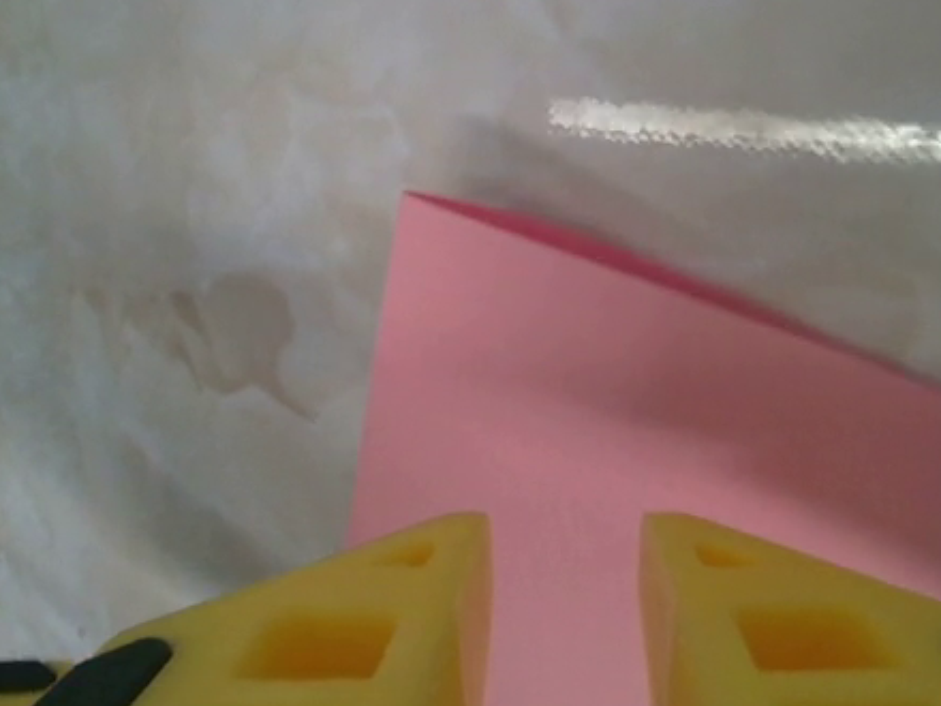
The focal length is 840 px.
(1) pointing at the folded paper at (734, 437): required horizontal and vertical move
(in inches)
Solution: 0.8 inches right, 0.1 inches up.
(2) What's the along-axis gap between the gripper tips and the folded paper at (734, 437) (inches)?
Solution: About 0.6 inches.
